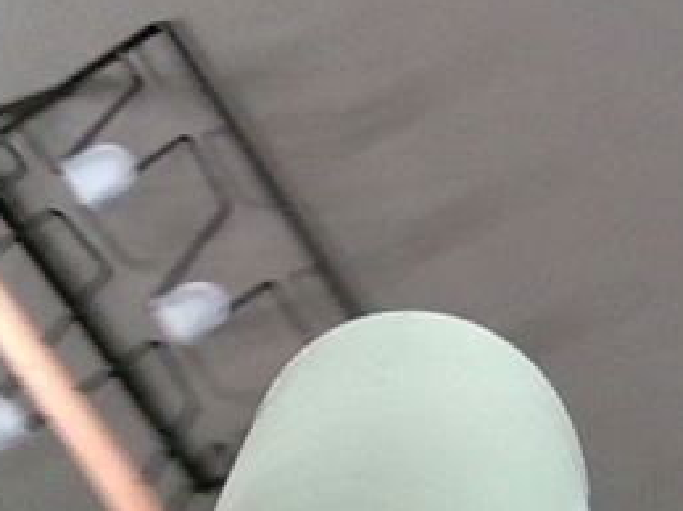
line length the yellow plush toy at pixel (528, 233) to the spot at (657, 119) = not in view
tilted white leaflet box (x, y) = no tilted white leaflet box in view
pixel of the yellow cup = can't see any yellow cup
